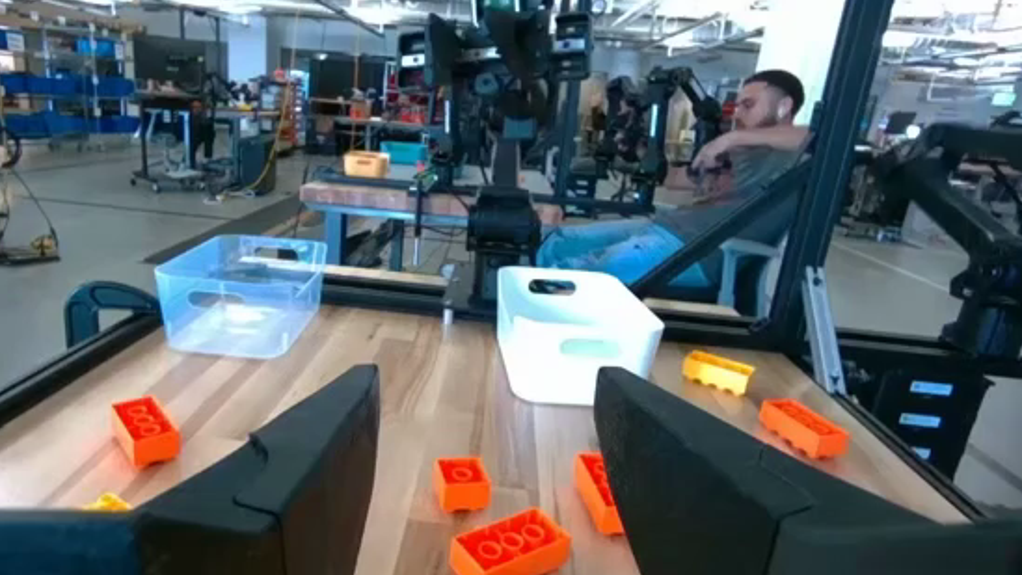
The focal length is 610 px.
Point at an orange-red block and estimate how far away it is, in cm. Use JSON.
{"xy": [507, 553], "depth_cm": 34.7}
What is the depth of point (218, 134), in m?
4.778
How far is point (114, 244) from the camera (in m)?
3.577
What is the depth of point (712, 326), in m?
0.774
